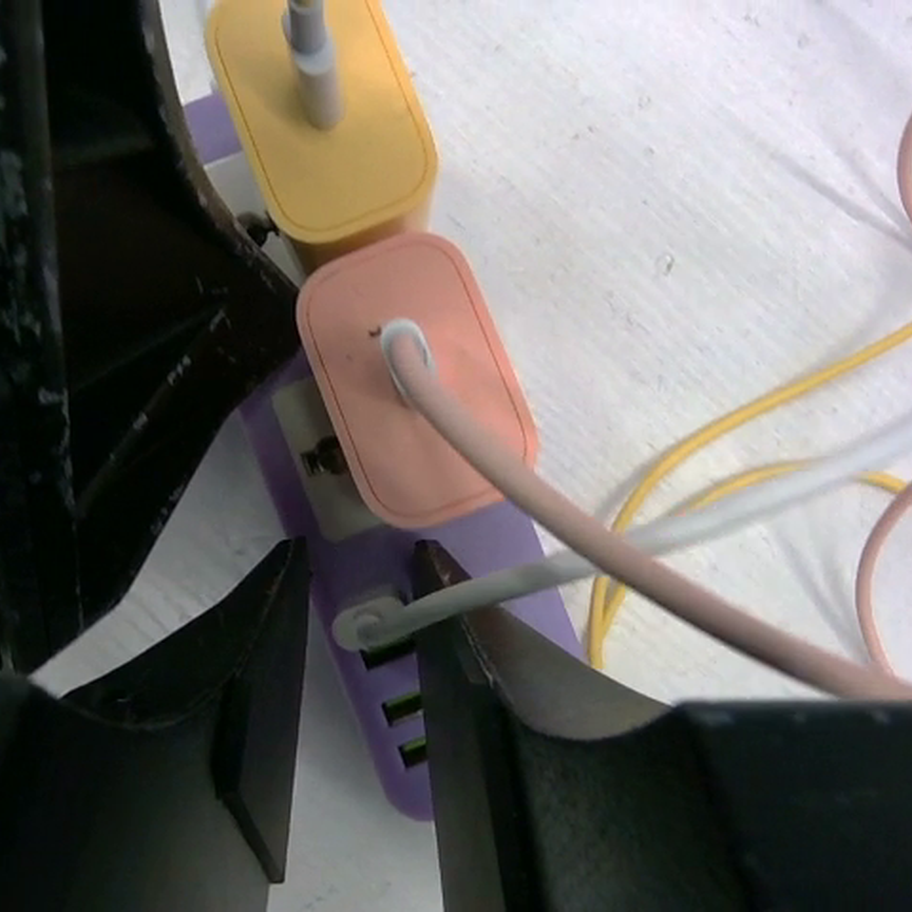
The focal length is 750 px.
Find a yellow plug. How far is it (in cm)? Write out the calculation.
Position in the image: (348, 181)
Edge pixels: (242, 145), (408, 81)
Size in the image = √((408 − 242)² + (145 − 81)²) = 178 px
True size ≈ 2.7 cm
Distance from the camera = focal length × true size ÷ size in the image = 750 × 2.7 ÷ 178 = 11.4 cm
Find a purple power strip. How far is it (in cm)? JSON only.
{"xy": [361, 565], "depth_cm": 15.0}
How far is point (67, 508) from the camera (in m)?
0.080
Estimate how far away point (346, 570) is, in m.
0.150
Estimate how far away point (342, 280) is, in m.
0.111
